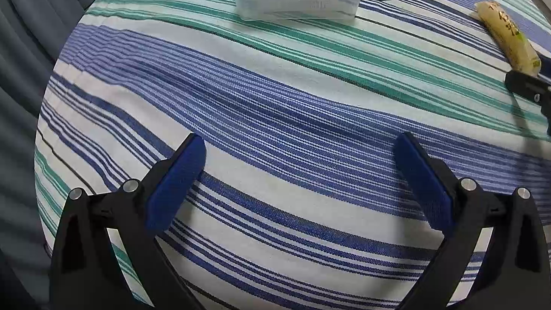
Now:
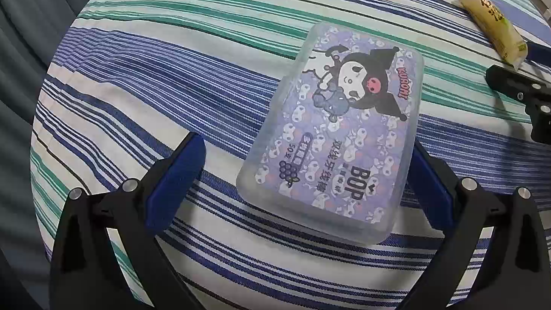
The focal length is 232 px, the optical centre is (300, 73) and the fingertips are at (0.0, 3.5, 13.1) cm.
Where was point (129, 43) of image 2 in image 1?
[140, 44]
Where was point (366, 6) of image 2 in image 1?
[386, 15]
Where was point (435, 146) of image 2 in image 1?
[449, 160]
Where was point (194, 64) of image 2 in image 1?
[209, 70]
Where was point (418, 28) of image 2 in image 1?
[436, 41]
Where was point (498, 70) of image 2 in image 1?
[517, 74]
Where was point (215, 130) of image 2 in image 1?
[220, 133]
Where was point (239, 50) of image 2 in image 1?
[257, 57]
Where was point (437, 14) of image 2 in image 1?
[455, 27]
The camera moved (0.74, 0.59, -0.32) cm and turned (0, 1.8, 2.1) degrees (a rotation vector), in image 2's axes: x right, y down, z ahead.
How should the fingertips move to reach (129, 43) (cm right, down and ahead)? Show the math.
Same point in image 1: (140, 44)
Lens distortion: too large to triangulate
Depth by eye ≈ 15.7 cm
Right of the camera ≈ -14.5 cm
Down from the camera ≈ -2.5 cm
From the fingertips = (right, down, depth) - fingertips = (-14.5, -2.5, 15.7) - (0.0, 3.5, 13.1) = (-14.5, -6.0, 2.6) cm
If I closed now, would that point be between the fingertips? no
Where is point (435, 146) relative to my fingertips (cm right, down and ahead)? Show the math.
Same point in image 1: (449, 160)
Lens distortion: too large to triangulate
Depth by eye ≈ 11.1 cm
Right of the camera ≈ 7.7 cm
Down from the camera ≈ 4.2 cm
From the fingertips = (right, down, depth) - fingertips = (7.7, 4.2, 11.1) - (0.0, 3.5, 13.1) = (7.7, 0.7, -2.0) cm
If I closed now, would that point be between the fingertips? no
